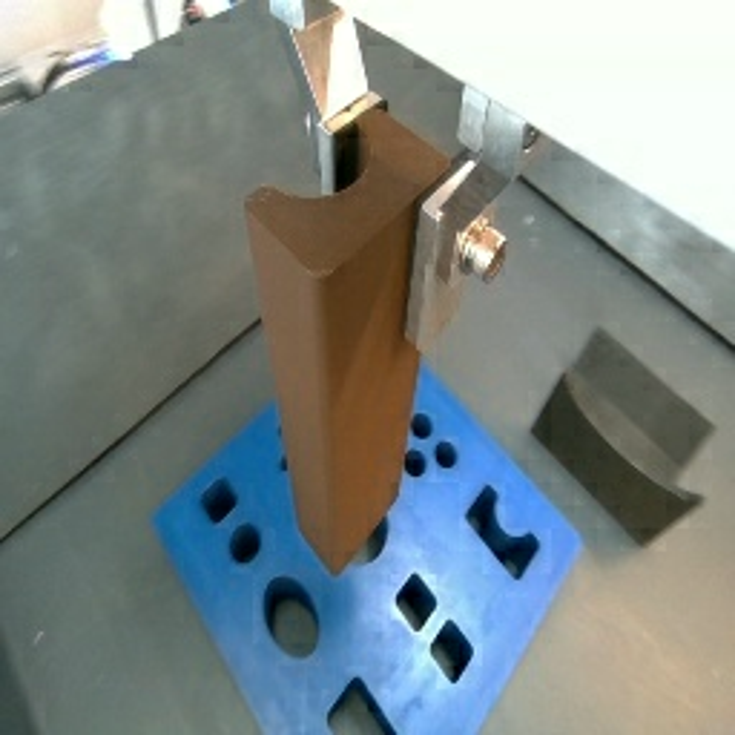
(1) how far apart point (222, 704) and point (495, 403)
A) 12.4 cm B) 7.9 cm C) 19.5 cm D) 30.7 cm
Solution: D)
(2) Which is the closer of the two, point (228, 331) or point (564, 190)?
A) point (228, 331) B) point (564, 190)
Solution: A)
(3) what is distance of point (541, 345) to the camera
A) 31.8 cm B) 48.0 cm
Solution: B)
